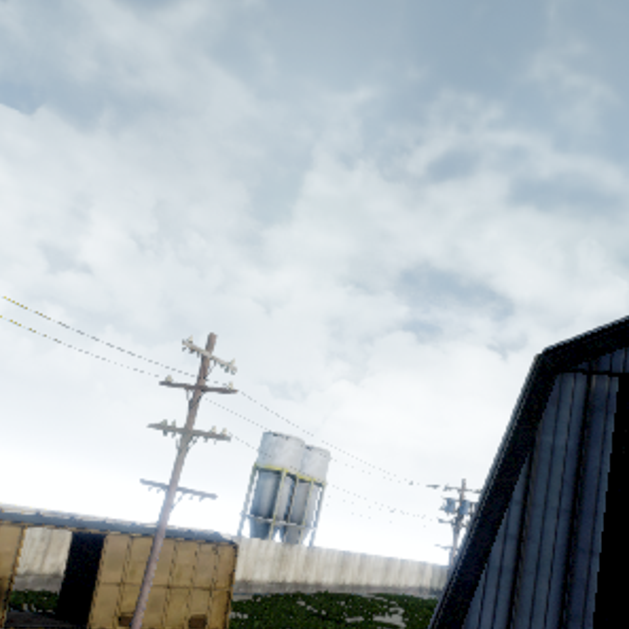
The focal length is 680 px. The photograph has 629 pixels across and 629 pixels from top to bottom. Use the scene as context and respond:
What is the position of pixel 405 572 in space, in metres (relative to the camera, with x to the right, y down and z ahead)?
(10.24, 28.68, 72.26)

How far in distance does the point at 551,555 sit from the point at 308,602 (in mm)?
34232

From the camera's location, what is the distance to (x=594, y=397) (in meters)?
18.2

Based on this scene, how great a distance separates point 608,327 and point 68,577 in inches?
805

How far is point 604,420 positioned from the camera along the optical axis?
17.9 meters

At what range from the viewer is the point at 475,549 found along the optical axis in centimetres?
1818

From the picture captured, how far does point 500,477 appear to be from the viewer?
1859 cm

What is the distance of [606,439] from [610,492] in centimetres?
144

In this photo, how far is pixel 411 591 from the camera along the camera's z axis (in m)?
74.2

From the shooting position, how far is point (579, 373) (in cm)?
1866

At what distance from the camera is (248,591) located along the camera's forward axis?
4583cm

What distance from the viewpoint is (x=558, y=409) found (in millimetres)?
18558

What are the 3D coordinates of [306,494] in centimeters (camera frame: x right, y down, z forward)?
(-57, 1804, 6580)

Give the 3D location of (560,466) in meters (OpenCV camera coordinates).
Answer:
(6.79, 4.26, 17.97)

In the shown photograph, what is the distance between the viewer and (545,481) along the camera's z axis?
18.0 metres
